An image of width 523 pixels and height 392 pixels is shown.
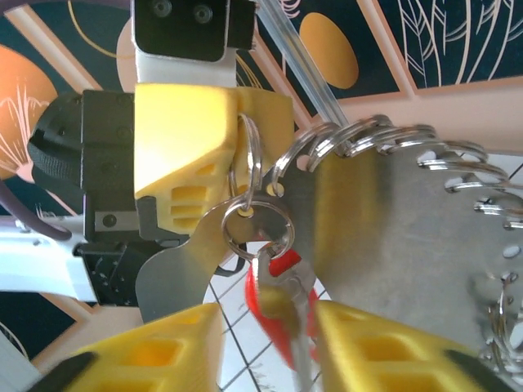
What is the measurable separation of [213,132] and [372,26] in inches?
23.24

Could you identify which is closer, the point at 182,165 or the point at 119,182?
the point at 182,165

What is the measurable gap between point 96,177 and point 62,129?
0.252 ft

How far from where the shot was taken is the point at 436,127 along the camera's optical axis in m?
0.596

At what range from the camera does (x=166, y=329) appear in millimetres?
74

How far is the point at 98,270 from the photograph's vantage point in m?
0.238

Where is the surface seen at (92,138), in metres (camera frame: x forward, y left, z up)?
(0.144, 0.076, 0.027)

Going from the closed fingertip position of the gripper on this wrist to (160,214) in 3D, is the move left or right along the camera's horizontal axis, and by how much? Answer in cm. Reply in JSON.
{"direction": "left", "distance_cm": 3.4}

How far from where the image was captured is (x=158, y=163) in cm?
8.6

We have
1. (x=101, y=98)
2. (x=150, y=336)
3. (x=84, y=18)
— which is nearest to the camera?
(x=150, y=336)

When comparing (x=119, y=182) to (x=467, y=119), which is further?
(x=467, y=119)

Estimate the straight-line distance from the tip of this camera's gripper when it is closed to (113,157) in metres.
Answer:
0.105

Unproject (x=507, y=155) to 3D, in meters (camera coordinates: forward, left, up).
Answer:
(0.480, -0.370, 0.066)

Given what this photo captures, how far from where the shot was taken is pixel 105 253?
0.762 ft

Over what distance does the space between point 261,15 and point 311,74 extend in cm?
17.5

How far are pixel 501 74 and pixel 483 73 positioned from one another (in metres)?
0.024

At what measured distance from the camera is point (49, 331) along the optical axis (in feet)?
2.335

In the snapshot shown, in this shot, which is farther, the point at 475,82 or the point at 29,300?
the point at 29,300

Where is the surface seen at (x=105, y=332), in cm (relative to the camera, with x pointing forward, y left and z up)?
(75.7, 36.9, -31.6)

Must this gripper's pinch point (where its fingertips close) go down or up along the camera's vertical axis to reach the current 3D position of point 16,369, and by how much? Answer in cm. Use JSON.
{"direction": "down", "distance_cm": 16.9}

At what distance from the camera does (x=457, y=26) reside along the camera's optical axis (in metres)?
0.439

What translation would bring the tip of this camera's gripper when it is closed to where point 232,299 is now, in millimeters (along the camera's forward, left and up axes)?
(538, 58, -161)

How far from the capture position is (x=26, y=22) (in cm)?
59.0

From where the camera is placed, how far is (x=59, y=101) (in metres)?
0.203

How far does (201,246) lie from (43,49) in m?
0.696

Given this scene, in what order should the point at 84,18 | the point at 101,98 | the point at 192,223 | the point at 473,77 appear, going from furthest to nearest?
the point at 84,18 > the point at 473,77 > the point at 101,98 > the point at 192,223

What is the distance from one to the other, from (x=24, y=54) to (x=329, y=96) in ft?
2.125
